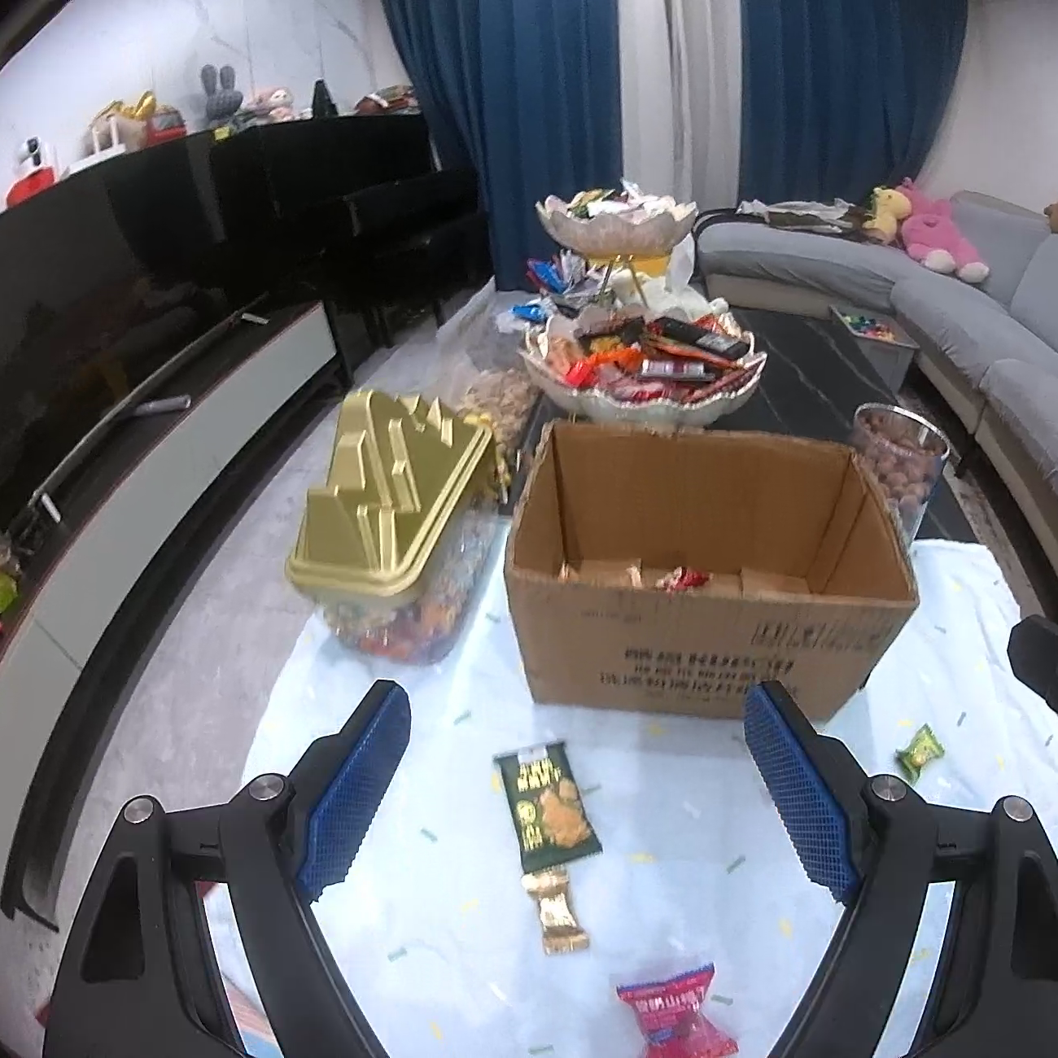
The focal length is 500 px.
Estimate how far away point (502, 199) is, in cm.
201.4
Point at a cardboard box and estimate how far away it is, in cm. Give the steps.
Location: (679, 487)
Edges: (703, 715), (720, 432)
Apparent size = √((720 - 703)² + (715 - 432)²) = 284 px
Actual size ≈ 20.0 cm
Depth = focal length · actual size / apparent size = 500 · 20.0 / 284 = 35.2 cm
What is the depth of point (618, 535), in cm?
41.9
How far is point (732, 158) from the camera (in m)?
1.80
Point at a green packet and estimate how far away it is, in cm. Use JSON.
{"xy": [544, 798], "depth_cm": 30.3}
